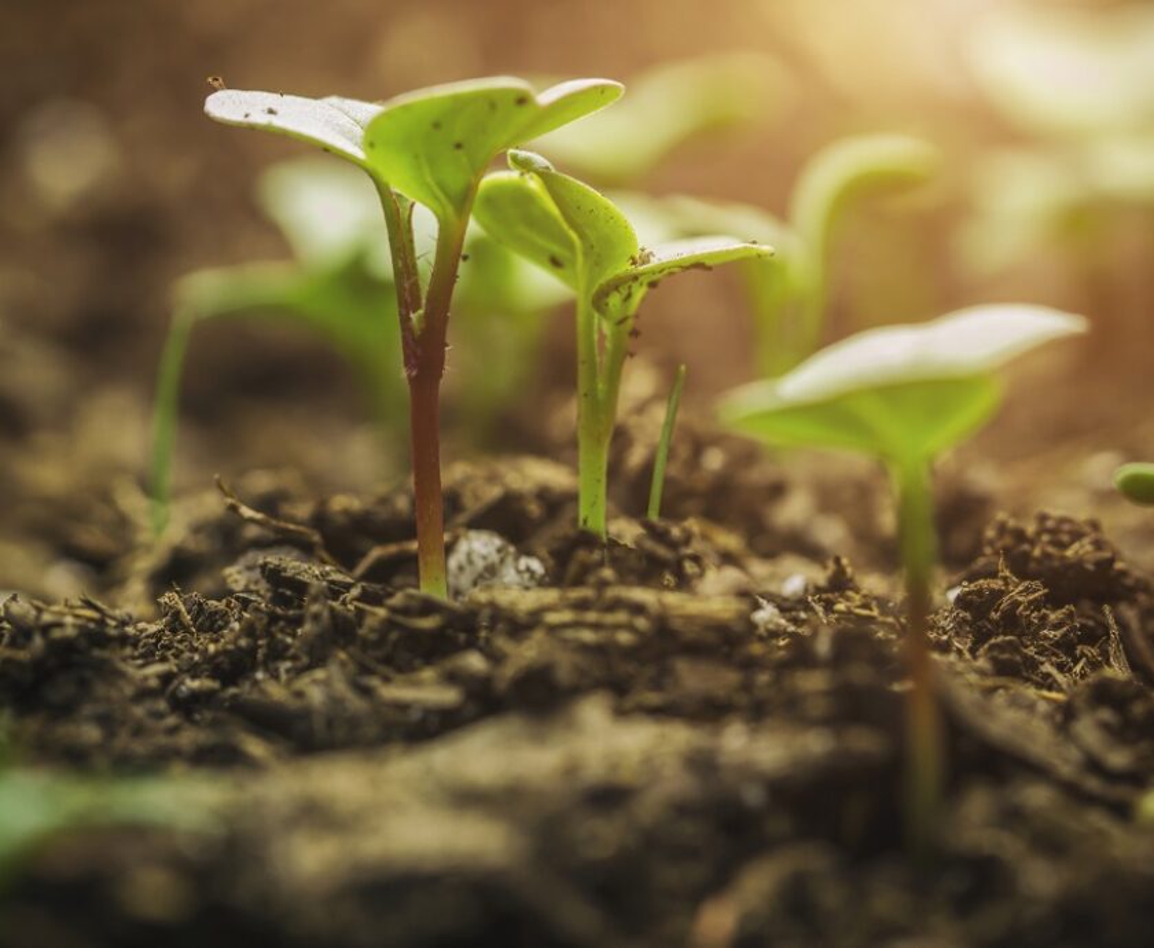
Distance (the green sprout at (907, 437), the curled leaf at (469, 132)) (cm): 4
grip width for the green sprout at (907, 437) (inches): 1
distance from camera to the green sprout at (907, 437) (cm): 12
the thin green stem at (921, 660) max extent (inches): 1
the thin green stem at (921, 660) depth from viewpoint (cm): 12
